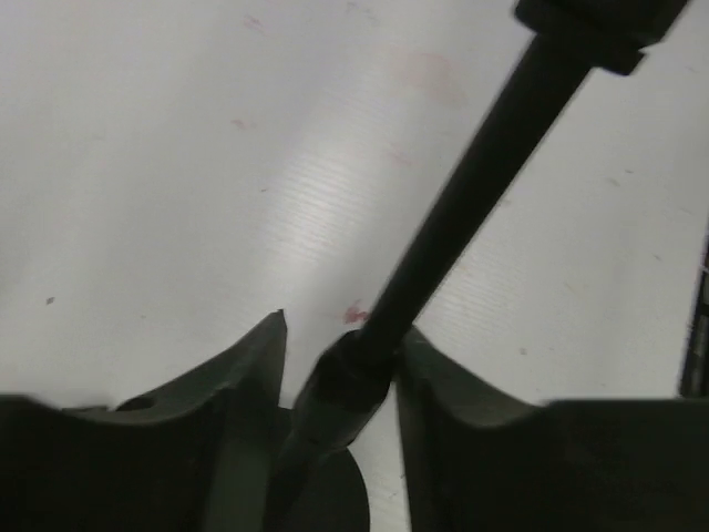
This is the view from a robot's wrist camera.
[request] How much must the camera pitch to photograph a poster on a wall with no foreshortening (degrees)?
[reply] 75°.
